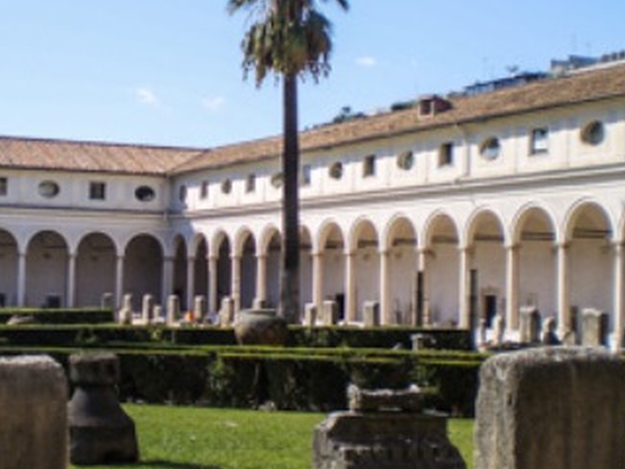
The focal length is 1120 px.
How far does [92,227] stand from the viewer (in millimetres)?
54443

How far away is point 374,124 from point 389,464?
35849 mm

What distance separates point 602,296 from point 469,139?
6.92 m

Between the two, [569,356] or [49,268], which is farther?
[49,268]

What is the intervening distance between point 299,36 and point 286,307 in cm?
831

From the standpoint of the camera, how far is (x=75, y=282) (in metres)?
56.0

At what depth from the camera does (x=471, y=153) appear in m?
39.8

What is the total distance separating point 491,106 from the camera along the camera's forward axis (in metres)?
39.6

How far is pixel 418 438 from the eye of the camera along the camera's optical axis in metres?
9.87

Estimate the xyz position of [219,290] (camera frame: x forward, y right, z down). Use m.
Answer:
(55.76, -4.62, 2.77)

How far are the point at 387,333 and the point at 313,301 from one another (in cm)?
1927

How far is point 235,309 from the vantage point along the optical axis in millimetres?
41117

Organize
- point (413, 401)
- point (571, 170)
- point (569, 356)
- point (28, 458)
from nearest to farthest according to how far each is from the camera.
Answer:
1. point (28, 458)
2. point (569, 356)
3. point (413, 401)
4. point (571, 170)

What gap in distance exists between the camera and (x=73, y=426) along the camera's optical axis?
1098 centimetres

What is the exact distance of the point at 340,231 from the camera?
4677cm

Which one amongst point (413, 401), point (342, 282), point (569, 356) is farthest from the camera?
point (342, 282)

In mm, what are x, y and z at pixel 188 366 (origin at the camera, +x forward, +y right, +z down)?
(18242, -2025, 2157)

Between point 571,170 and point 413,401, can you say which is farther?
point 571,170

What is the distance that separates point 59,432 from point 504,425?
218 centimetres

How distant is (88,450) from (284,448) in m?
2.70

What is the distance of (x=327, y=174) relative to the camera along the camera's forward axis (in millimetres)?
46641

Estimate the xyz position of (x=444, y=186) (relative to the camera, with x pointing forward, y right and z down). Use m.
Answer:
(40.70, 4.65, -1.70)

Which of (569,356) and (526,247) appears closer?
(569,356)
